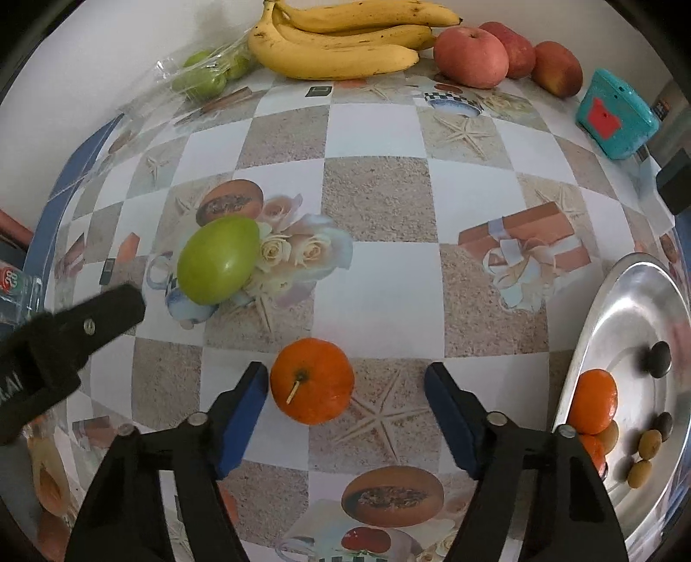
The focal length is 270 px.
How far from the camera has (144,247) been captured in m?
0.16

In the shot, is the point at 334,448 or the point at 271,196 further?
the point at 271,196

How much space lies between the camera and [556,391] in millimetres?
109

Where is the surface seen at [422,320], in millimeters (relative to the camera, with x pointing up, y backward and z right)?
(-12, -129, 39)

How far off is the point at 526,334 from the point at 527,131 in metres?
0.17

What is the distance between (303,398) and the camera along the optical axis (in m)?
0.10

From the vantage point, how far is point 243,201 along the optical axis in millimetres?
159

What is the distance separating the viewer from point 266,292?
0.14 m

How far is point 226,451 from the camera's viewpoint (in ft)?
0.21

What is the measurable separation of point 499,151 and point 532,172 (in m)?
0.03

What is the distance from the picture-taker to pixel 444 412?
0.271 feet

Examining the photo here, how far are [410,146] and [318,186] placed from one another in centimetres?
6.9

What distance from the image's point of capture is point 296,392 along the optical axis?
3.82 inches

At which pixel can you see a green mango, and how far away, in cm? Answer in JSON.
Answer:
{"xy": [218, 260], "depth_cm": 11.6}

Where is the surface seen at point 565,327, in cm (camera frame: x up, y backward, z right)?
(-1.8, -11.7, 13.2)

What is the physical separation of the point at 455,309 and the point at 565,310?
0.08m

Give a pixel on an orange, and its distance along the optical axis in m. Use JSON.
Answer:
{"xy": [312, 381], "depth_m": 0.099}

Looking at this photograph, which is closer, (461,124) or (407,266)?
(407,266)

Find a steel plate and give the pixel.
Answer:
(635,311)

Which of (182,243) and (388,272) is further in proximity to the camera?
(182,243)
